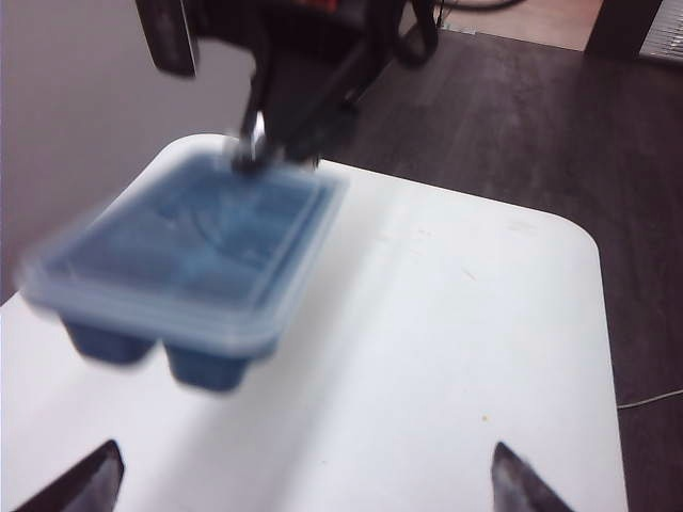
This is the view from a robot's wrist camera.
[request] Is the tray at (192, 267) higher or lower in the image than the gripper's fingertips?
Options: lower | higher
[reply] higher
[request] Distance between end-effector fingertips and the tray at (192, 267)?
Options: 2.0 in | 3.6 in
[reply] 3.6 in
